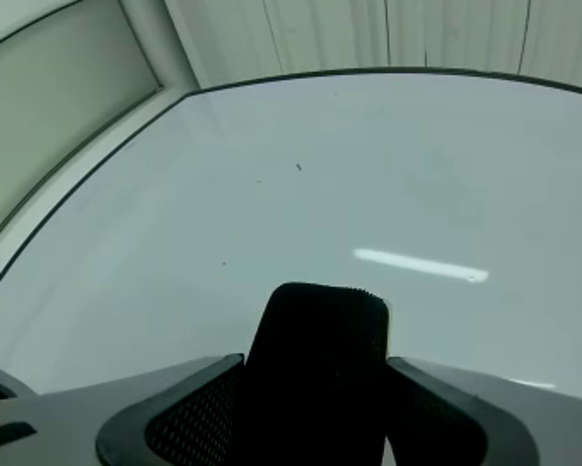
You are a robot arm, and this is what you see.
(1) I'm trying to tell which is farther from the camera, the eraser at (306, 442) or the point at (123, 86).
A) the point at (123, 86) B) the eraser at (306, 442)
Solution: A) the point at (123, 86)
(2) I'm trying to tell which is farther from the camera, the point at (526, 64) or the point at (231, 2).
A) the point at (231, 2) B) the point at (526, 64)
Solution: A) the point at (231, 2)
(3) I'm trying to tell which is farther from the camera, the point at (541, 352) or the point at (419, 31).
A) the point at (541, 352) B) the point at (419, 31)
Solution: B) the point at (419, 31)
(4) I'm trying to tell which is farther from the camera, the point at (243, 28) or the point at (366, 297).
A) the point at (243, 28) B) the point at (366, 297)
Solution: A) the point at (243, 28)
(5) Kindly provide the distance between the eraser at (306, 442) and the point at (366, 297).
A) 0.019 m B) 0.066 m C) 0.044 m D) 0.029 m
Solution: B) 0.066 m
(6) I'd like to know the distance between the point at (541, 352) and the point at (419, 31).
A) 1.569 m B) 0.726 m C) 3.393 m
Solution: A) 1.569 m
